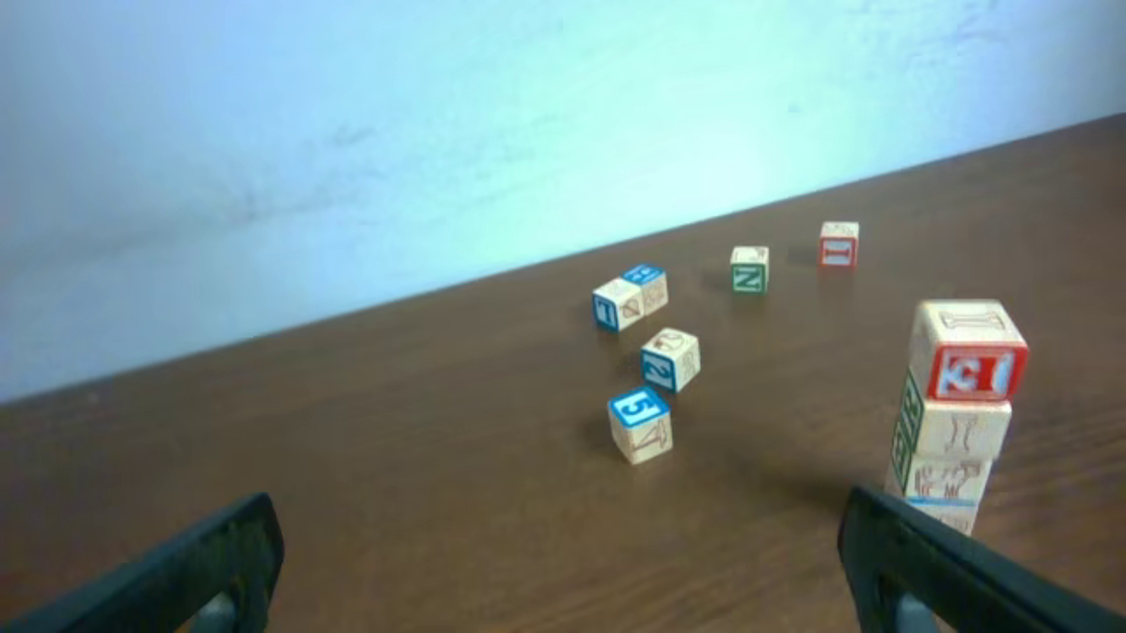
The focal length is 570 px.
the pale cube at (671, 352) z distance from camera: 15.7 inches
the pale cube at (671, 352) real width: 1.8 inches
